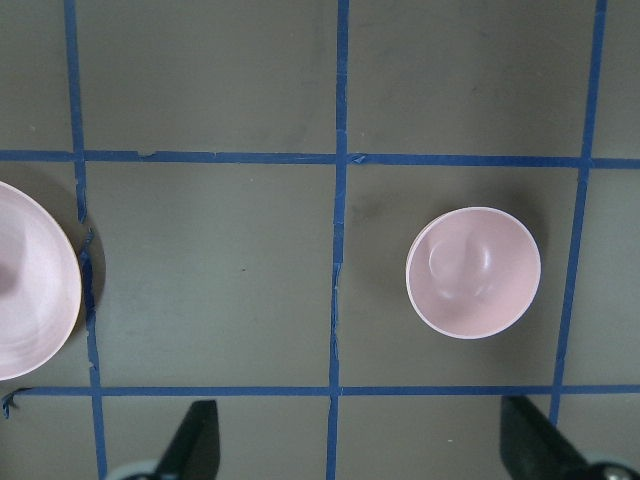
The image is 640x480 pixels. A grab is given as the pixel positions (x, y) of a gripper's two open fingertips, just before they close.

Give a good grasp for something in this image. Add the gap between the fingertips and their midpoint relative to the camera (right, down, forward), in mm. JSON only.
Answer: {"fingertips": [[468, 257], [545, 284]], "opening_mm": 80, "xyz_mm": [173, 28, 432]}

